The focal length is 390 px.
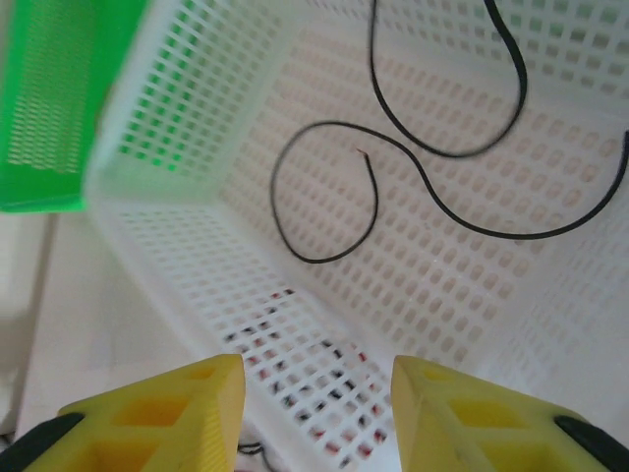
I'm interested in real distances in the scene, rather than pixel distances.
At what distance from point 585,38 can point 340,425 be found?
0.731 ft

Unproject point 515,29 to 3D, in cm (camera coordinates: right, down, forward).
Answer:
(10.9, -11.1, 20.5)

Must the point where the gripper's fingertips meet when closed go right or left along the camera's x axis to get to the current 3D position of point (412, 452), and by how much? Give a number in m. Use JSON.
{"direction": "right", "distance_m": 0.019}

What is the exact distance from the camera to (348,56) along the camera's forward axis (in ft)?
1.000

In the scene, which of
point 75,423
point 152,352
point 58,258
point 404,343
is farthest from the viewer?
point 58,258

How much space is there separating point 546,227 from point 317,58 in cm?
21.9

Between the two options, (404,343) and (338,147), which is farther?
(338,147)

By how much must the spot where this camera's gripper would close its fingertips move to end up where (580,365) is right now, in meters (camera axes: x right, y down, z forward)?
(0.095, 0.013, 0.043)

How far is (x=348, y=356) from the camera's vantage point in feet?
0.817

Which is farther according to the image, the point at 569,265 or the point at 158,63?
the point at 158,63

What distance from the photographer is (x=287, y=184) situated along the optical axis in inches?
12.67

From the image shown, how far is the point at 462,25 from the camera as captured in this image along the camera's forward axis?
0.227 meters

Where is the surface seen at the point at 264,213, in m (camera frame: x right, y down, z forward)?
(-0.041, -0.019, 0.332)

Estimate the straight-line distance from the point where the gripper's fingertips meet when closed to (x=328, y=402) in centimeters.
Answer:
12.6

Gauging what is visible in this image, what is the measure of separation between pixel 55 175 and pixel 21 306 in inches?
9.72

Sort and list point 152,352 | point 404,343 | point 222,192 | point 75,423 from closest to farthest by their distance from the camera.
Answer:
point 75,423
point 404,343
point 222,192
point 152,352

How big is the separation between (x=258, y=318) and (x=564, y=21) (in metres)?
0.230

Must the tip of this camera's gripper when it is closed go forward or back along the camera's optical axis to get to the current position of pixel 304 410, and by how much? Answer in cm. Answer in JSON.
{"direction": "forward", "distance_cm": 10.1}

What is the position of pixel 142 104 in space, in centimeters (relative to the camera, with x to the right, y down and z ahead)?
(-13.6, -10.5, 30.7)

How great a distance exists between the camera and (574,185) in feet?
0.696

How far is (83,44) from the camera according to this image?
52.0 cm

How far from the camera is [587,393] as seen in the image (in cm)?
12.5

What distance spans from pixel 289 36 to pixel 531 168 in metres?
0.230

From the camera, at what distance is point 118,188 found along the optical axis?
31.3cm

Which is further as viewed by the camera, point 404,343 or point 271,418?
point 404,343

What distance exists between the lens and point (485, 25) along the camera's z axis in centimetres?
21.6

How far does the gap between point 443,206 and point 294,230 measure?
11.9 centimetres
